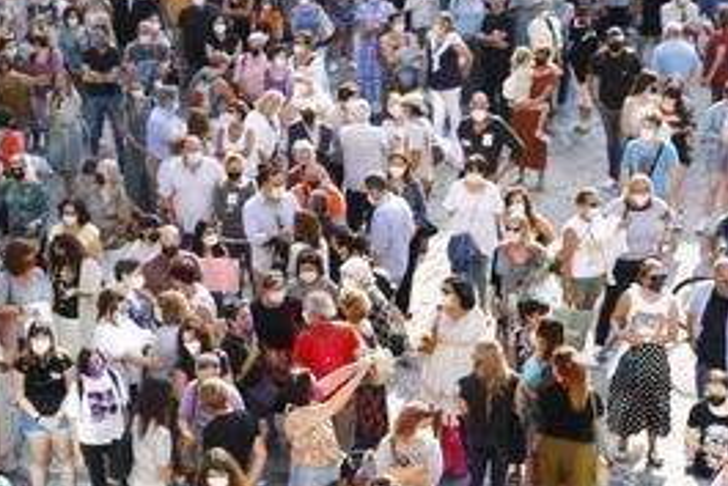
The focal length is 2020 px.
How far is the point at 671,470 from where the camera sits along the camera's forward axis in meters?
13.1

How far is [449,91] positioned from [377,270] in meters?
4.53

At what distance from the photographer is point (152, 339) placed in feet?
40.5

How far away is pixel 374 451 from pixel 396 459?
2.37 ft

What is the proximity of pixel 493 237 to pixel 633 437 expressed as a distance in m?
1.91

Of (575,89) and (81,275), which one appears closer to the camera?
(81,275)

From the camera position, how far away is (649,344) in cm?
1262

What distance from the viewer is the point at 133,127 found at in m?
17.9

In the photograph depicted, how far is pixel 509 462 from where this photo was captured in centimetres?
1251

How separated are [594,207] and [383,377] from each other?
7.97 ft

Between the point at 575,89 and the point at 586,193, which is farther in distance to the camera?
the point at 575,89

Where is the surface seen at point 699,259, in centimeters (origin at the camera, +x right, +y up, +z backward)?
(271, -14, -1671)

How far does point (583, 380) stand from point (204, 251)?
3395mm

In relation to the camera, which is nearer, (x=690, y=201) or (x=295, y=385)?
(x=295, y=385)

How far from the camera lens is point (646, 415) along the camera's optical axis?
12805mm

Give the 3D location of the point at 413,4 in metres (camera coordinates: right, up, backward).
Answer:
(0.49, 2.40, -20.44)

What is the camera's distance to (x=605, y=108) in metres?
18.2

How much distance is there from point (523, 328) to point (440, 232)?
4.80 m

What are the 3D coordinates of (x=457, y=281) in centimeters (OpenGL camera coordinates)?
(56, -23, -1225)

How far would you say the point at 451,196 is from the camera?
14.8 m

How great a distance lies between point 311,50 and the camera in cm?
1859
